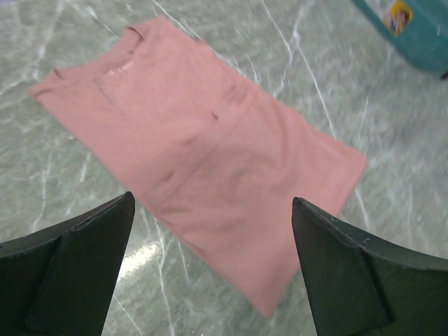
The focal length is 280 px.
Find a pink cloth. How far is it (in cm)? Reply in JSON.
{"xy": [217, 157], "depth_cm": 34.9}
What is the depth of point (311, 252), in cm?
11.5
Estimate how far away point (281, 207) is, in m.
0.357
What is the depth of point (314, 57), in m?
0.476
